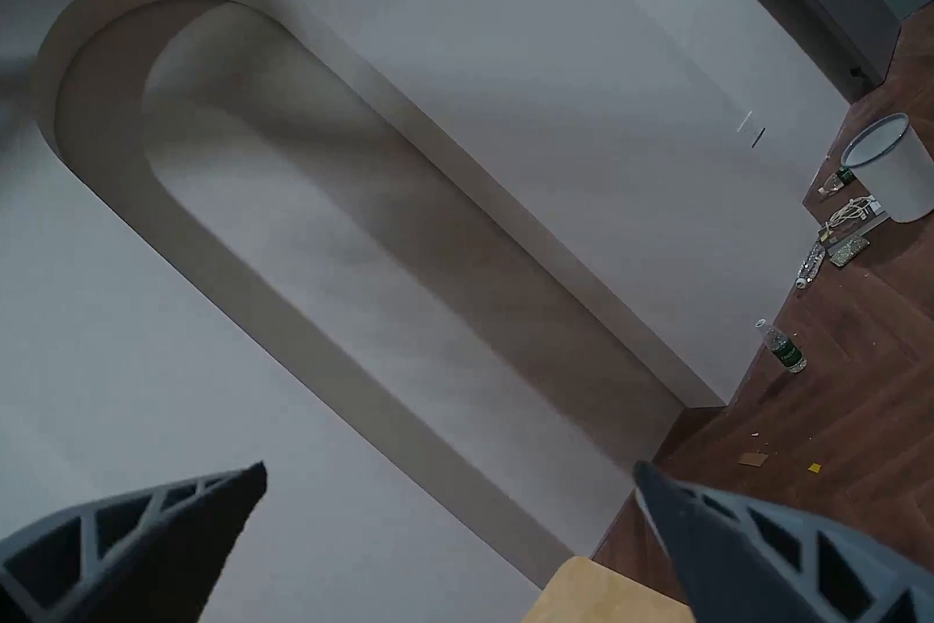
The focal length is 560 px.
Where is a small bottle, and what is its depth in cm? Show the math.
Location: (780, 343)
Opposite edges: (758, 319), (802, 370)
Size in pixels = sqrt((802 - 758)^2 + (370 - 319)^2) = 67 px
Actual size ≈ 18.5 cm
Distance from the camera = focal length * actual size / size in pixels = 560 * 18.5 / 67 = 154.6 cm
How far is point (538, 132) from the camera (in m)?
1.678
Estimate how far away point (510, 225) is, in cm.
173.9
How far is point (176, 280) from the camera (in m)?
1.314
